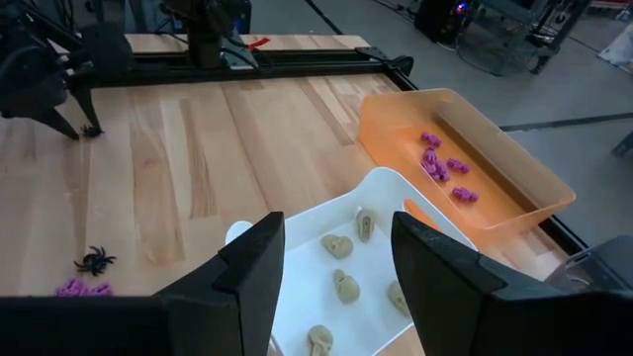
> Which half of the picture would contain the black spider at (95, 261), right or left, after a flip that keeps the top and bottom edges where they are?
right
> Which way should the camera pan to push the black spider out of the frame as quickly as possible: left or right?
right
